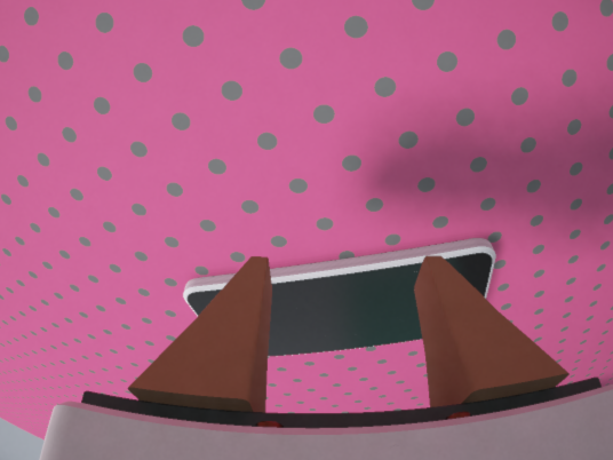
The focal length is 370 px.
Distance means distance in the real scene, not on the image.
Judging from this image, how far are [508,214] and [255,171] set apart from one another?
103mm

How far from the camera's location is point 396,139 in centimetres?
11.7

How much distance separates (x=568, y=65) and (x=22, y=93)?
0.625 ft

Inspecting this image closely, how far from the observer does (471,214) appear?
13.9 centimetres

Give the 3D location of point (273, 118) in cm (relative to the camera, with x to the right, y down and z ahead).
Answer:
(-1.0, -3.5, 11.3)

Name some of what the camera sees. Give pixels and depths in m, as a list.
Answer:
- phone (351,296): 0.163 m

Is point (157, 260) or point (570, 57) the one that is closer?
point (570, 57)

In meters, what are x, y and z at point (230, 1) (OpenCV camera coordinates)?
(-0.021, -0.062, 0.087)

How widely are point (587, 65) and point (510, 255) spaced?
93 mm

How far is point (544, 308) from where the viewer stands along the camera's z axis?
0.19 metres

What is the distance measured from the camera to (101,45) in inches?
3.68

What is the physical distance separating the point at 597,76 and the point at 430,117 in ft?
0.22

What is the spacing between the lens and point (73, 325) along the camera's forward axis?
0.694ft

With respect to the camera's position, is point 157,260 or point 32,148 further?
point 157,260

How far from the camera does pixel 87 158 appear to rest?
123 millimetres

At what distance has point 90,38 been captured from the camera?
0.09m

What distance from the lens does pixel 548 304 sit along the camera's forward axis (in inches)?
7.34
